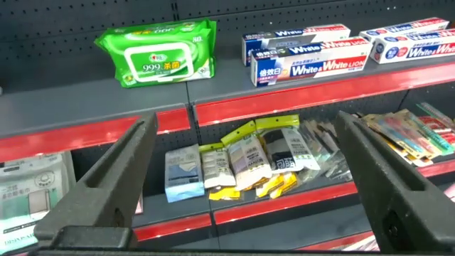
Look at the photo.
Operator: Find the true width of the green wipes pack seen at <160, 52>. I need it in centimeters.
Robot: 10.7cm
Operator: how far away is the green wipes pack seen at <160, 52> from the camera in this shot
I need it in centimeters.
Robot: 41.8cm
